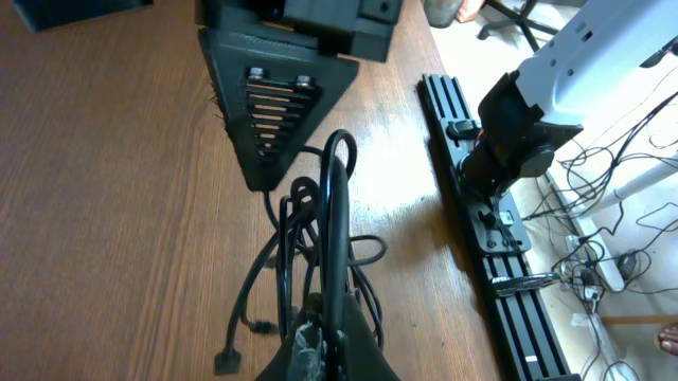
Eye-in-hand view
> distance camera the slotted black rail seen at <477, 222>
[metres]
about 0.411m
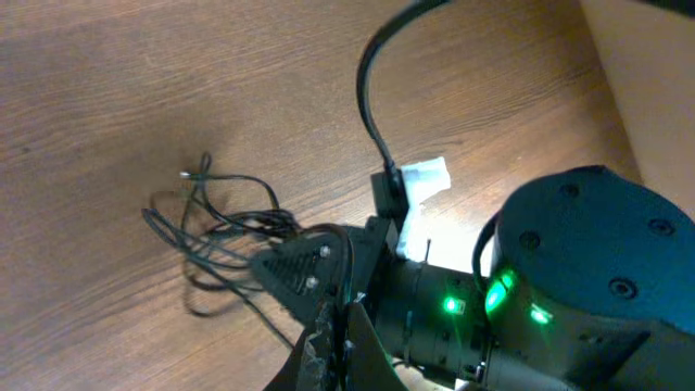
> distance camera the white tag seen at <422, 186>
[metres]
about 0.246m
